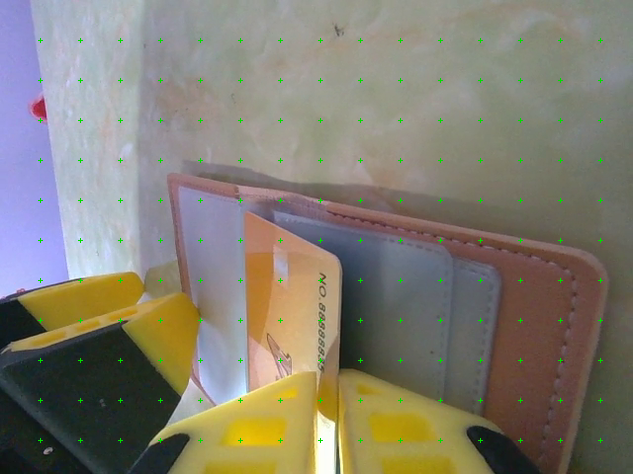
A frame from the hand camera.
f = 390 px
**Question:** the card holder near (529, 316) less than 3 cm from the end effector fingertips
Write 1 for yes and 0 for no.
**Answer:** 0

